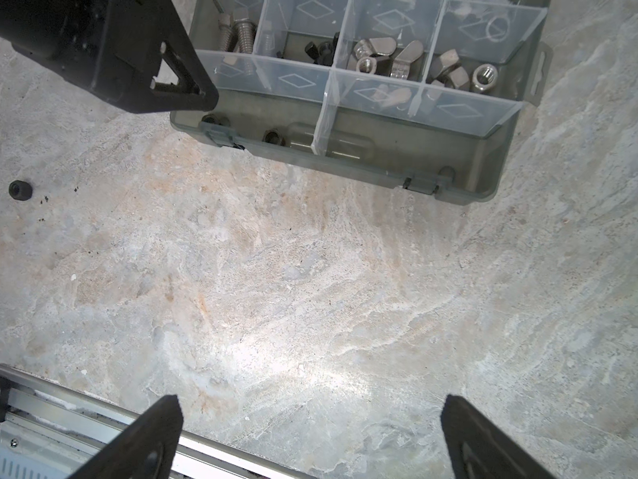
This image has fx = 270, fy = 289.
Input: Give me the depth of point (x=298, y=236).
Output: 11 inches
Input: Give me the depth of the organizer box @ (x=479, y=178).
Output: 10 inches
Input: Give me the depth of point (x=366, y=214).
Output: 11 inches
